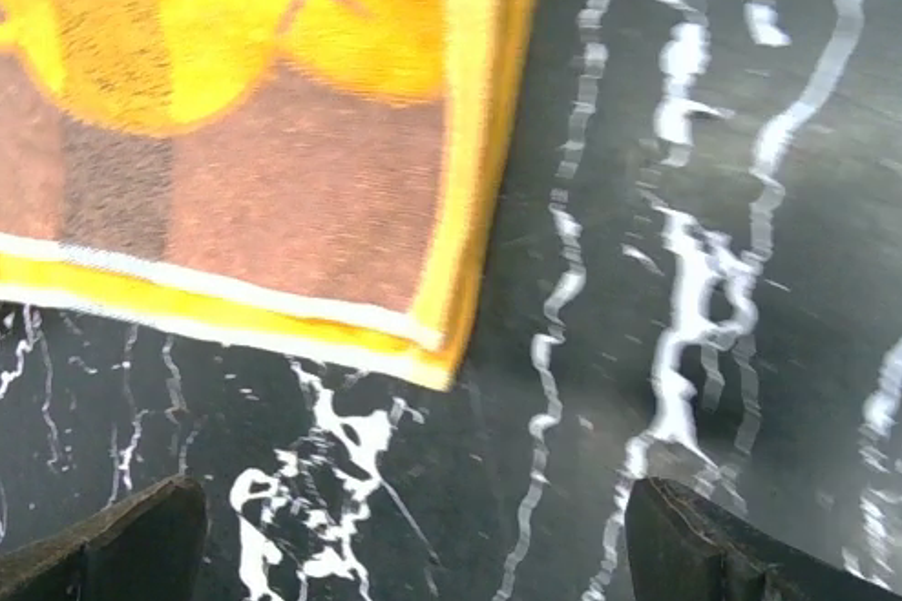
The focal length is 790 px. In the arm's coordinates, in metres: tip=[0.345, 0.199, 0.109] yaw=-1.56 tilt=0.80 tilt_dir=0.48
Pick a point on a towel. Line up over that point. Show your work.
Towel: pixel (168, 141)
Where the gripper would land: (556, 405)
Error right in the picture: about -0.128 m
Error up in the picture: about 0.080 m
Picture right, in the arm's axes = (cos(yaw), sin(yaw)) = (cos(-1.56), sin(-1.56)) = (0.011, -1.000)
Picture up, in the arm's axes = (-sin(yaw), cos(yaw)) = (1.000, 0.011)
Move = error right * picture right + error up * picture up = -0.128 * (0.011, -1.000) + 0.080 * (1.000, 0.011) = (0.079, 0.129) m
Target = tip + move = (0.345, 0.199) + (0.079, 0.129) = (0.424, 0.328) m
Length of the move = sqrt(0.079^2 + 0.129^2) = 0.151 m
Lined up before moving (within 0.02 m)? 0.151 >= 0.02, so no
